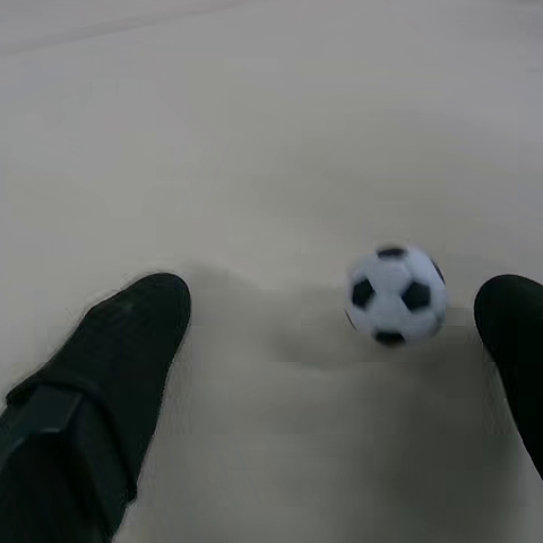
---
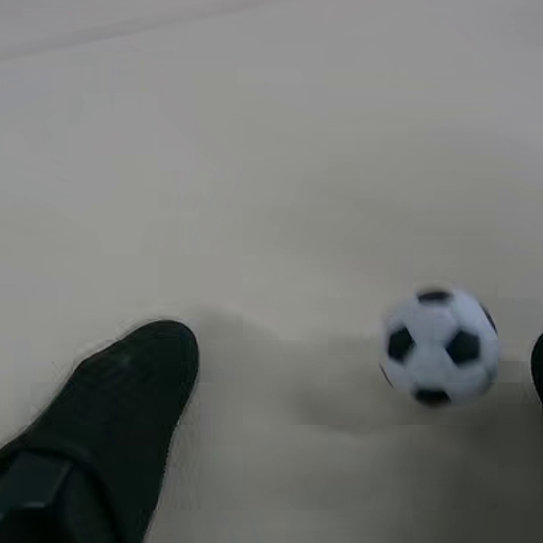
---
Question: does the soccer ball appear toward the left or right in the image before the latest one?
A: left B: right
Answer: B

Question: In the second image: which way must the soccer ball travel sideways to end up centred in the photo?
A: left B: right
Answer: A

